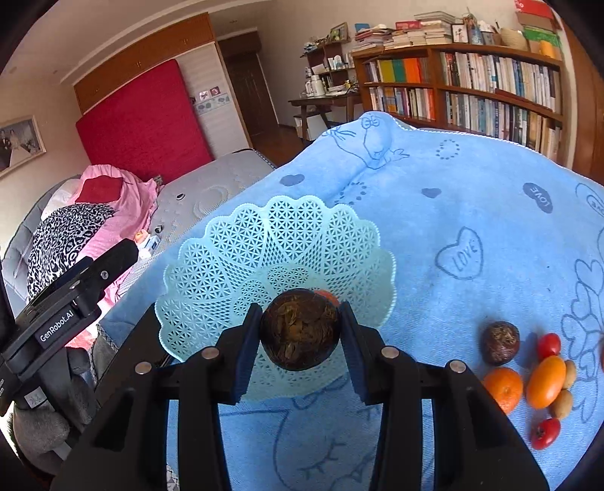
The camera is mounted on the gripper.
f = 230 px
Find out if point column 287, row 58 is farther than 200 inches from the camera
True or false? false
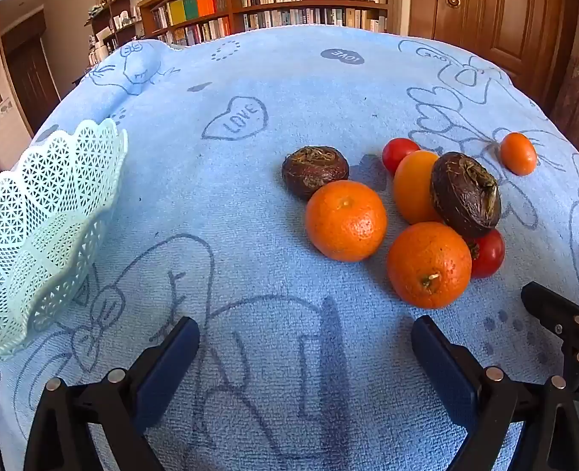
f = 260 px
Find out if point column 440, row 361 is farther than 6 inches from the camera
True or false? false
